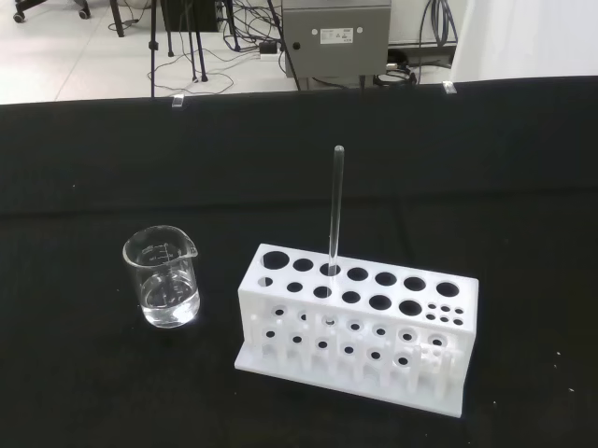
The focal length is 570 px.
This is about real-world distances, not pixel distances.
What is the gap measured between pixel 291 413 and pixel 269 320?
9.2 centimetres

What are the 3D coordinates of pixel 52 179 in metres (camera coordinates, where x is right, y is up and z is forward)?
(-0.373, 0.068, 0.864)

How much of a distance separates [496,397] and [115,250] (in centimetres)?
48.5

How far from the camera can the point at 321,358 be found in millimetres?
594

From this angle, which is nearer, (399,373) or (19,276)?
(399,373)

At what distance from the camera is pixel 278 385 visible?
0.580 metres

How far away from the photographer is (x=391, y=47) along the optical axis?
2.758 metres

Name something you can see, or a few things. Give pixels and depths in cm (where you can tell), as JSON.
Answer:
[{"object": "black cloth", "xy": [84, 392], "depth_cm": 58.0}, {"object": "white test tube rack", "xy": [356, 327], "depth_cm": 55.0}, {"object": "glass rod", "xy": [334, 206]}]

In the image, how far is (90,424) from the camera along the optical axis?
0.553m

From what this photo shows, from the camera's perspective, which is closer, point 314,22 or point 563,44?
point 563,44

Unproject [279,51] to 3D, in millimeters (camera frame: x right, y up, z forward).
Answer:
(-113, 895, 2950)

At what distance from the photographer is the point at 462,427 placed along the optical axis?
0.542m

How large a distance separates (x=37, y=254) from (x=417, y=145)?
0.576 meters

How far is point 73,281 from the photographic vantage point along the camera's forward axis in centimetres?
70.0

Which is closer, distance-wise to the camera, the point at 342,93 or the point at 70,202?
the point at 70,202

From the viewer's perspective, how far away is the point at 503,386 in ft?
1.882

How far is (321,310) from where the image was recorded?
55.1 cm

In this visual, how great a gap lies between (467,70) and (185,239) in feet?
4.767
